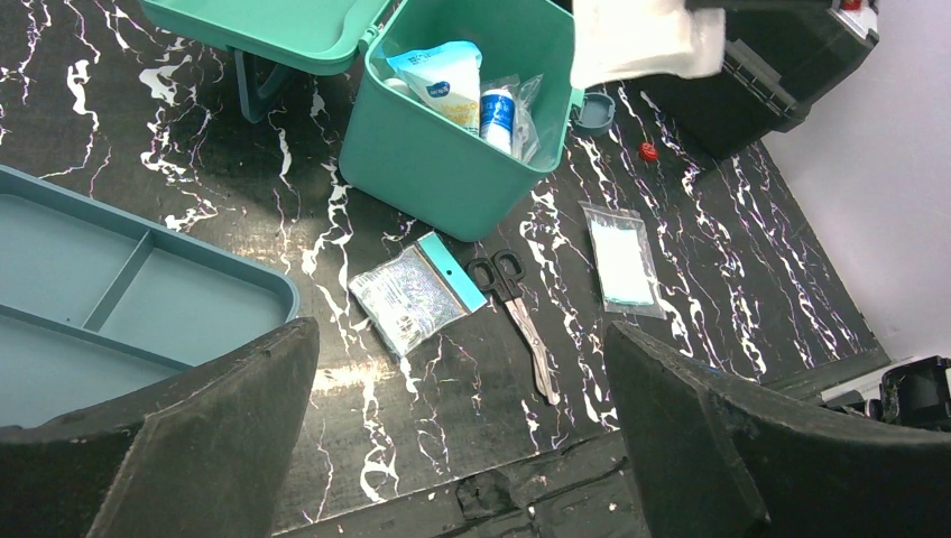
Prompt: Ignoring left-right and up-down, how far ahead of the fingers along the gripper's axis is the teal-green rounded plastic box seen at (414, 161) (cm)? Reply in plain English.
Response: The forward offset of the teal-green rounded plastic box seen at (414, 161) from the gripper's fingertips along the approach axis is 21.9 centimetres.

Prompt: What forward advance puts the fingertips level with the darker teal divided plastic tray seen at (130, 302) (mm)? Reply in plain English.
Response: The approach-axis offset between the TCP and the darker teal divided plastic tray seen at (130, 302) is 105 millimetres.

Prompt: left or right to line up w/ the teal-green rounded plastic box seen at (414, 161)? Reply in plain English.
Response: The side of the gripper that the teal-green rounded plastic box seen at (414, 161) is on is the left.

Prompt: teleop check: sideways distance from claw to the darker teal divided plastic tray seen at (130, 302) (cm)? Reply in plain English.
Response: Seen from the wrist camera, the darker teal divided plastic tray seen at (130, 302) is offset from the fingertips by 21.9 centimetres left.

